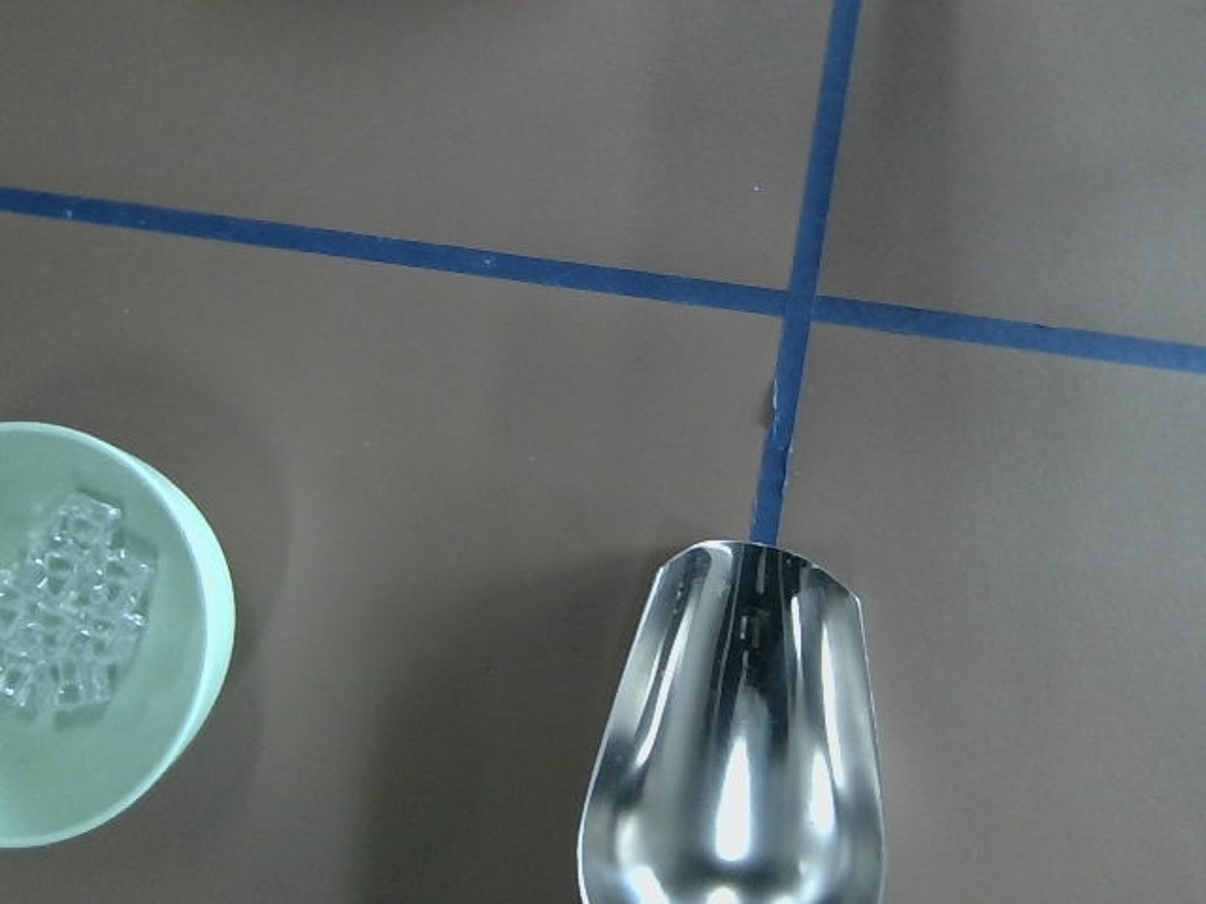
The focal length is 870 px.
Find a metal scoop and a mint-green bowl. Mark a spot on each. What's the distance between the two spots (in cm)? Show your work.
Metal scoop: at (735, 782), depth ≈ 29.1 cm
Mint-green bowl: at (72, 773), depth ≈ 31.4 cm
Offset in the image plane ≈ 23.7 cm
Depth offset = 31.4 - 29.1 = 2.3 cm
Total distance = √(offset in the image plane² + depth offset²) = √(23.7² + 2.3²) = 23.8 cm
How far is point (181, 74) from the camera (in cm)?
34.7
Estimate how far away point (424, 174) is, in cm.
33.8
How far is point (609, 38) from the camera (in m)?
0.337
